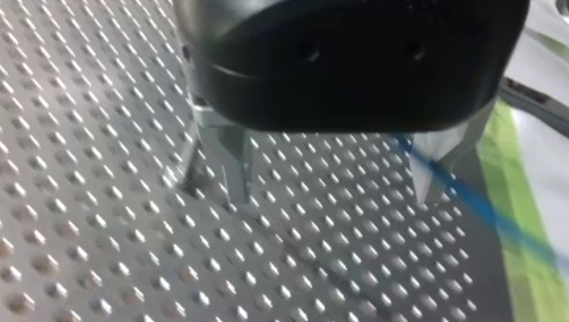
Estimate the distance from the camera to point (55, 123).
A: 638 mm B: 418 mm C: 273 mm D: 179 mm
C

Pick the nearer of point (193, 164) and point (71, 269).
A: point (71, 269) B: point (193, 164)
A

Is point (377, 226) less than 400 mm from the camera?
A: No B: Yes
B

How far does point (93, 95) lie from the point of view of this shot?
A: 1225 mm B: 604 mm C: 2482 mm D: 298 mm
D

What's the distance to point (462, 299) from the camera position?
A: 518 mm B: 299 mm C: 900 mm D: 172 mm
B

